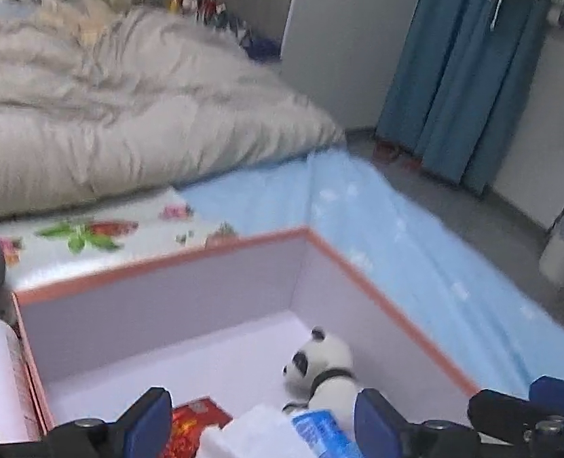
<question>If I'm looking through this camera, how far away is the orange-rimmed box at x=391, y=311? Roughly is fine.</question>
<answer>454 millimetres.</answer>
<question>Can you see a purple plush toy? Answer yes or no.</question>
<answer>No.</answer>
